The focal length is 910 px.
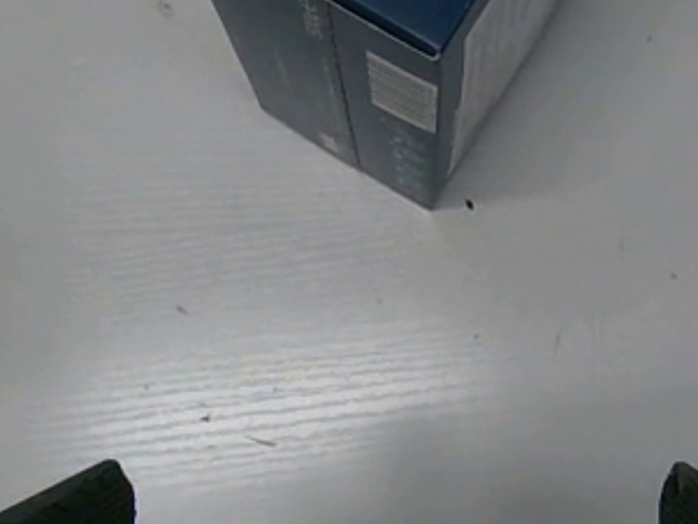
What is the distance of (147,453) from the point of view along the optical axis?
13.01 inches

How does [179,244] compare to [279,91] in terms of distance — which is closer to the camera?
[279,91]

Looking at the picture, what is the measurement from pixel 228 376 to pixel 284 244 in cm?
5.2

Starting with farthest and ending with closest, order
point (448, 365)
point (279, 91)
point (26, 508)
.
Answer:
point (448, 365) > point (279, 91) > point (26, 508)

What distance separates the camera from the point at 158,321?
33.9cm

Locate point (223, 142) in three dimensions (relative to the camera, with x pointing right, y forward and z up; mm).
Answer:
(-46, 349, 43)

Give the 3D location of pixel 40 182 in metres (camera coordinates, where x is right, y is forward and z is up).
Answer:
(-0.113, 0.351, 0.028)

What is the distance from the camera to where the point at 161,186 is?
348 millimetres

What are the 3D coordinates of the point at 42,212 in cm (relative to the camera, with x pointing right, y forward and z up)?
(-11.2, 34.9, 1.7)

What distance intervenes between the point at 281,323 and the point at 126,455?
0.241ft

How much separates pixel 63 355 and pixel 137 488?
55 millimetres

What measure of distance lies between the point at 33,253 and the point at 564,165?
0.198 metres

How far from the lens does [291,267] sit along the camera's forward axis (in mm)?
339

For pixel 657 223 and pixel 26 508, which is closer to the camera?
pixel 26 508

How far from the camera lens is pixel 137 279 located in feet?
1.123

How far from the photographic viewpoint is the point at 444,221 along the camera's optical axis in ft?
1.112

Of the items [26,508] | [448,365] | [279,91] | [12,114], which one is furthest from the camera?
[12,114]

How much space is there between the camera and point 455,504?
0.320 m

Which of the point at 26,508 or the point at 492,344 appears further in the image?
the point at 492,344

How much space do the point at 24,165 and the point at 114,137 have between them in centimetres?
3.5

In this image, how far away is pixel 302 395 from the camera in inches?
13.02

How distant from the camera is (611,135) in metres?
0.341

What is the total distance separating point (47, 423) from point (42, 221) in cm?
7.4
